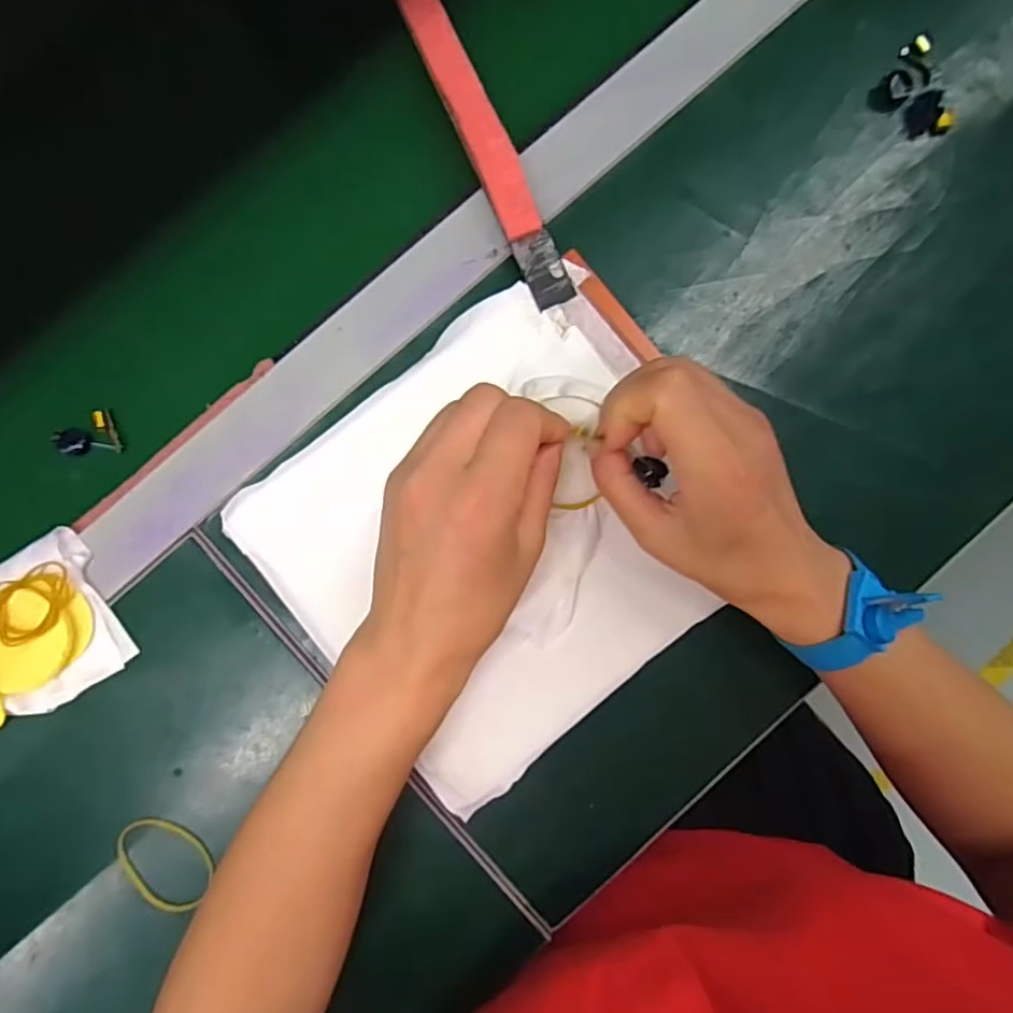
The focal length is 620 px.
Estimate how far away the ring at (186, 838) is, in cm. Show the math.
Endpoints: (116, 859), (215, 860)
Actual span: about 5.5 cm
Apparent span = sqrt((215 - 116)^2 + (860 - 859)^2) = 99 px
Depth = focal length * actual span / apparent span = 620 * 5.5 / 99 = 34.4 cm
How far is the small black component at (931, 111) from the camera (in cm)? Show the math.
Endpoints: (902, 116), (954, 116)
Actual span: about 3.0 cm
Apparent span = 954 - 902 = 52 px
Depth = focal length * actual span / apparent span = 620 * 3.0 / 52 = 35.8 cm
